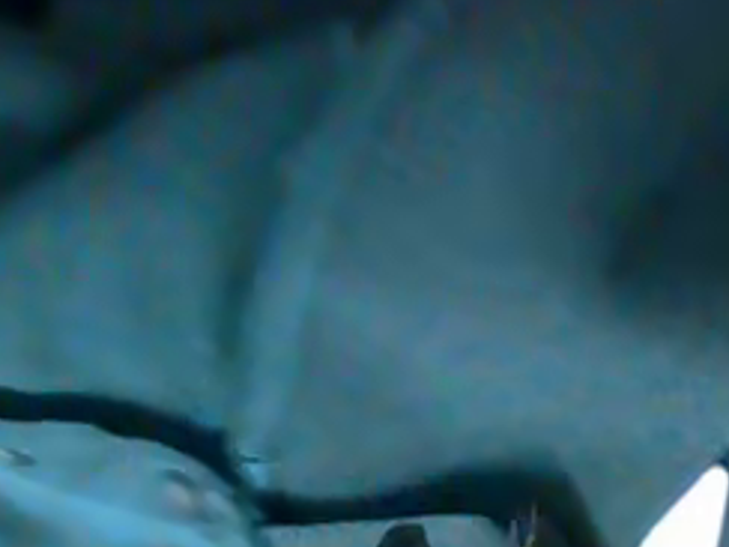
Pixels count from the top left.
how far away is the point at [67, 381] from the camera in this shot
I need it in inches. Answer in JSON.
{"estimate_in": 6.4}

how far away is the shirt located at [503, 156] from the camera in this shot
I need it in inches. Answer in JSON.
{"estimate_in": 4.8}

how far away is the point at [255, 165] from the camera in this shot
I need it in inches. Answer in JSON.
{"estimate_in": 5.5}

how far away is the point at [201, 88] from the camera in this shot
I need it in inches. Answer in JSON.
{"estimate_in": 5.7}

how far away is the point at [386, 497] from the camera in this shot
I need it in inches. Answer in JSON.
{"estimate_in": 5.8}

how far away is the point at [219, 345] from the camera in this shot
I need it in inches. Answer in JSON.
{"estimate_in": 5.8}

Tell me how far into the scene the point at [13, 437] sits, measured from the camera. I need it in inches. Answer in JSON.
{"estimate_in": 6.7}

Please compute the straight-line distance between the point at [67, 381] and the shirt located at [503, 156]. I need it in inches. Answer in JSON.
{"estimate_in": 3.3}

